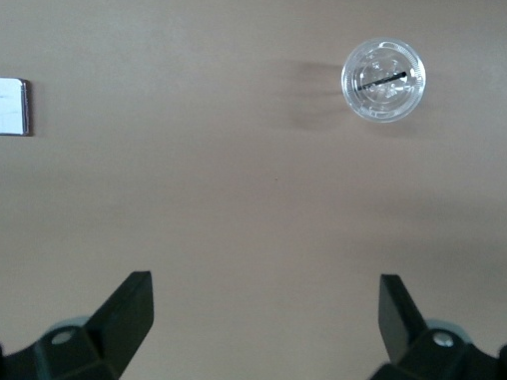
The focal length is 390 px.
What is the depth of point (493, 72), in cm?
58.8
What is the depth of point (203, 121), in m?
0.597
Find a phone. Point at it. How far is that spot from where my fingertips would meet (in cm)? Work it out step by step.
Where the fingertips would meet: at (270, 283), depth ≈ 16.4 cm
Phone: at (1, 107), depth ≈ 57.8 cm
Ahead = object depth − fingertip depth = 57.8 − 16.4 = 41.4 cm
Right of the fingertips ≈ -43.5 cm
Down from the fingertips ≈ -11.4 cm
Total distance = √(ahead² + right² + down²) = √(41.4² + (-43.5)² + (-11.4)²) = 61.1 cm
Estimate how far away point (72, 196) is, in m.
0.609
